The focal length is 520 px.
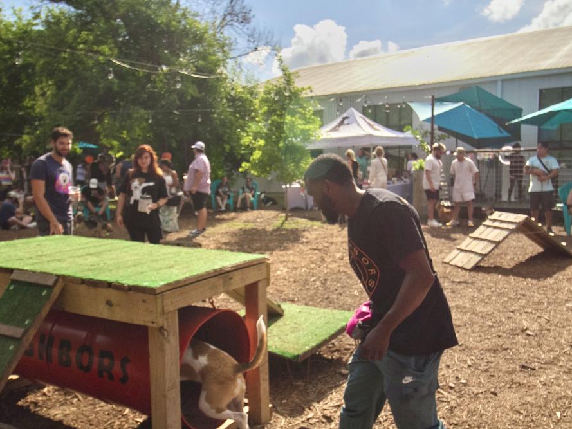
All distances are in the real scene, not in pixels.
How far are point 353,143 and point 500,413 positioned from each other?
13121 millimetres

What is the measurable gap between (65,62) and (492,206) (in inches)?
518

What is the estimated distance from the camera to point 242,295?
12.9 feet

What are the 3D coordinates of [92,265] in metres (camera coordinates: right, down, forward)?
(-1.18, 0.31, 3.20)

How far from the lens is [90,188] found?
12893 millimetres

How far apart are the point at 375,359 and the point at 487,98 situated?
16672mm

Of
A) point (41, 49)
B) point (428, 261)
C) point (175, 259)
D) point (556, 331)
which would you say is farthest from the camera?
point (41, 49)

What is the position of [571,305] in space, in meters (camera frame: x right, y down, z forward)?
(3.30, 1.06, 6.02)

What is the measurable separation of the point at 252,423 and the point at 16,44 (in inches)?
807

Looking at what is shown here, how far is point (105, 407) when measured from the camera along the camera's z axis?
152 inches

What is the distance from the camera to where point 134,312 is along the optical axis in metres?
2.70

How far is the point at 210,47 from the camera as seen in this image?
17.7 metres

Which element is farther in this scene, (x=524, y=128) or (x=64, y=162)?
(x=524, y=128)

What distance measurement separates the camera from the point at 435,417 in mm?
2326

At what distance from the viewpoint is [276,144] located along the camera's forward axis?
531 inches

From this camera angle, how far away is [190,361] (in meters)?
3.14

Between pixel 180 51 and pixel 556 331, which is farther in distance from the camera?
pixel 180 51

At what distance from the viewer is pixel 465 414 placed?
3568 millimetres

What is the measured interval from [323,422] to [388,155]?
18950 millimetres

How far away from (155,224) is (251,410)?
363cm

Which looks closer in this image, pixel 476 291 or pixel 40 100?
pixel 476 291

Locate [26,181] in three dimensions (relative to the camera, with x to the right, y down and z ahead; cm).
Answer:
(-1132, -143, 2287)

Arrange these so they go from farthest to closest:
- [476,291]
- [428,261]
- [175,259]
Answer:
1. [476,291]
2. [175,259]
3. [428,261]
